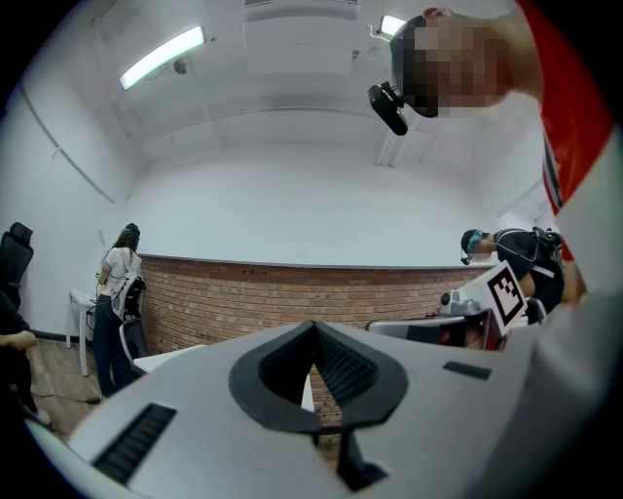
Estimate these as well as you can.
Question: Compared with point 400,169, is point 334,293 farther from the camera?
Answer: No

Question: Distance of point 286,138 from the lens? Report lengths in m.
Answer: Roughly 1.8 metres

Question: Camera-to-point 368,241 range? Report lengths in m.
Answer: Roughly 1.3 metres

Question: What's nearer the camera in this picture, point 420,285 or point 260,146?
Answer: Point 420,285

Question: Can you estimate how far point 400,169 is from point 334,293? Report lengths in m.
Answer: Roughly 2.0 metres

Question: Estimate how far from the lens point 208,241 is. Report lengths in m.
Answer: Roughly 1.2 metres

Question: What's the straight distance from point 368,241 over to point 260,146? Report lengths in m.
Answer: Roughly 2.0 metres

